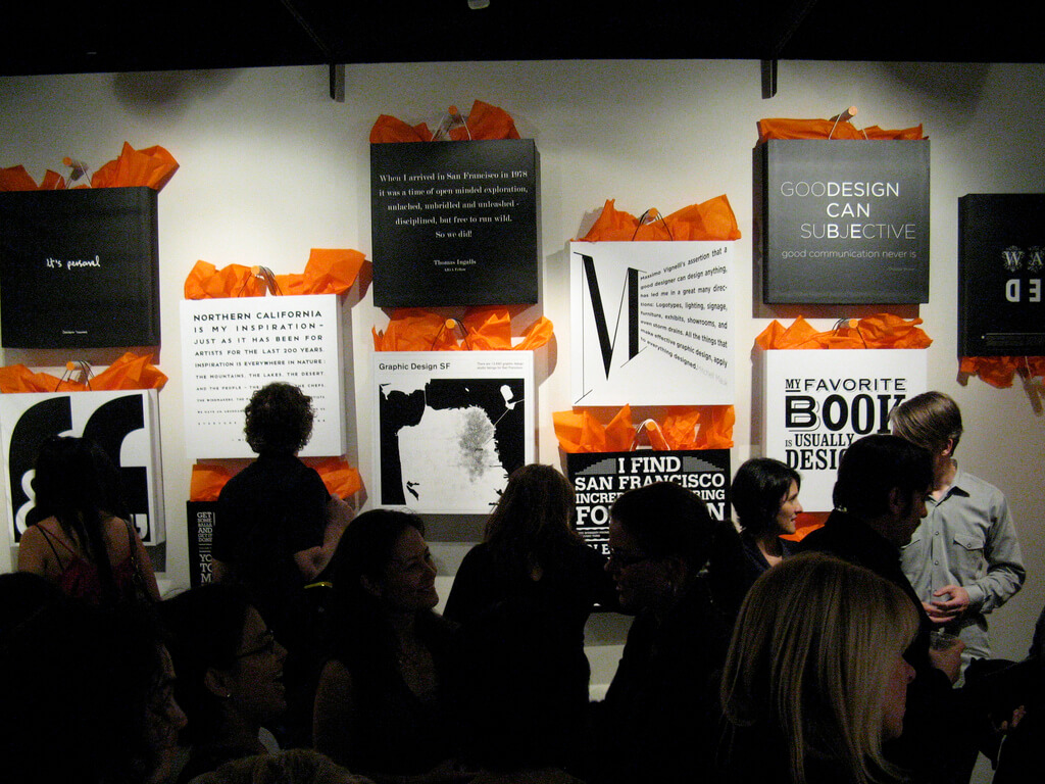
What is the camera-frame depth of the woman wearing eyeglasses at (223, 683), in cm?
125.9
